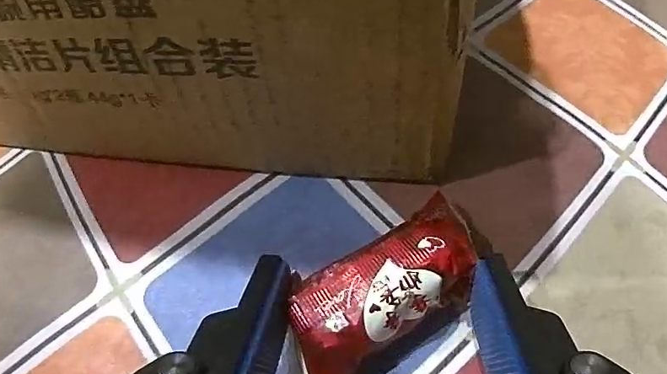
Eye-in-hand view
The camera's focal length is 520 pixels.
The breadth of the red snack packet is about 2.3 centimetres.
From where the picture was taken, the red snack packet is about 11.0 centimetres away.
